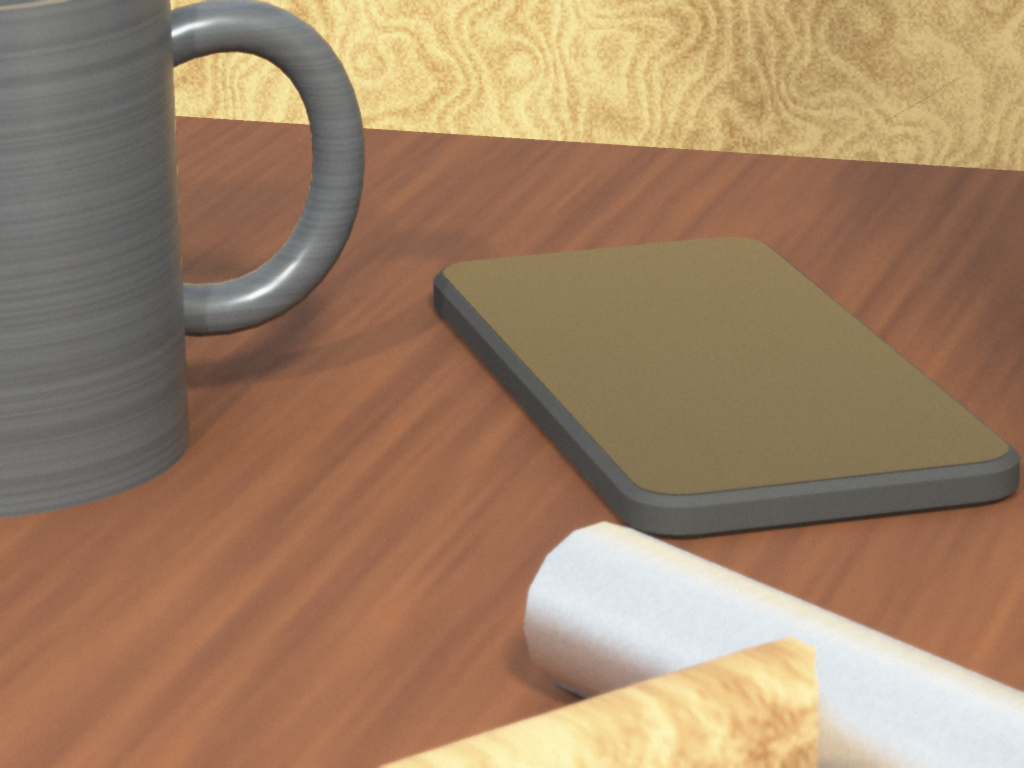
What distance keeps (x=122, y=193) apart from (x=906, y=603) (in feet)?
0.513

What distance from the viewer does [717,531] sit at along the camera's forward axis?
0.695 m

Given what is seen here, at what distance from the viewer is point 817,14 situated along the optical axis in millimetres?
1179

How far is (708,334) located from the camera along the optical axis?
779 mm

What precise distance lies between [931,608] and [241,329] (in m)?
0.157

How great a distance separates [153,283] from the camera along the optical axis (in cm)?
72.1

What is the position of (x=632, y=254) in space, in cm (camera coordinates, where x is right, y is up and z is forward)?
(2.5, 2.7, 83.1)

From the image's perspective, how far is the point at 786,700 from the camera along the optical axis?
0.572 meters

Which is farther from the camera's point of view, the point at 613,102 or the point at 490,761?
the point at 613,102

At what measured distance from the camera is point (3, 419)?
2.316ft

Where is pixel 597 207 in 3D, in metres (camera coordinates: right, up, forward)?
(0.019, 0.039, 0.895)

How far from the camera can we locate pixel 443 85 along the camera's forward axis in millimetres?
1221

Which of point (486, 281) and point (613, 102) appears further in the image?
point (613, 102)

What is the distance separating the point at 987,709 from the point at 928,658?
1.9cm

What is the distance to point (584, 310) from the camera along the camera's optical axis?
79.5 cm

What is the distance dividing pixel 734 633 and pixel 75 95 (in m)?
0.173

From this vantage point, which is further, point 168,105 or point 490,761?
point 168,105
